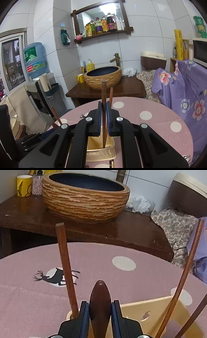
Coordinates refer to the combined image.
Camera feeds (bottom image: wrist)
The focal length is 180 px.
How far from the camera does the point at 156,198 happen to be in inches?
39.38

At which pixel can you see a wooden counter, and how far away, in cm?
[30,217], 64.6 cm

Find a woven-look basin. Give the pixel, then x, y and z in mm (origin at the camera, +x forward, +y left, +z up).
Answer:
(85, 196), at (587, 59, 196)

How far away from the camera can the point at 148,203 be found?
952mm

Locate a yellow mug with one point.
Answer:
[24,185]

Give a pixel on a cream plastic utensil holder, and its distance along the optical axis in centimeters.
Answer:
[184,313], 19.5 centimeters

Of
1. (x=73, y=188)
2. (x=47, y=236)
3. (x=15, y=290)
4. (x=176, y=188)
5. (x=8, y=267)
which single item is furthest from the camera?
(x=176, y=188)

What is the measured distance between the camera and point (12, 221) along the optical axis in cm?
60.5

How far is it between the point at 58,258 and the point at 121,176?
1.999ft

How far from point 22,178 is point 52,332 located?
2.569ft

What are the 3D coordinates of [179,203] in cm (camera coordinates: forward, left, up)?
(81.2, -37.8, 25.3)

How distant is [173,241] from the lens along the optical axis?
750 millimetres

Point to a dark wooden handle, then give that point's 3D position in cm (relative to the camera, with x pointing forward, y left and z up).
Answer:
(100, 298), at (11.4, 0.2, -2.9)

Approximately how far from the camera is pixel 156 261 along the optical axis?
22.23 inches

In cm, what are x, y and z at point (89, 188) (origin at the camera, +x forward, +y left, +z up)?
(87.4, 7.1, 33.8)

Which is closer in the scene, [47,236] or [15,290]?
[15,290]

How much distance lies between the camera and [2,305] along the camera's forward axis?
0.31 meters

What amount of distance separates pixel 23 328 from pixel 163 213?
0.84 metres

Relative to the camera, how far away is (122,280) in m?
0.45

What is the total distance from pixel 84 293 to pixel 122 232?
0.37 meters

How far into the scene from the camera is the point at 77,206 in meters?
0.61

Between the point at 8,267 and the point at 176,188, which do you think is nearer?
the point at 8,267
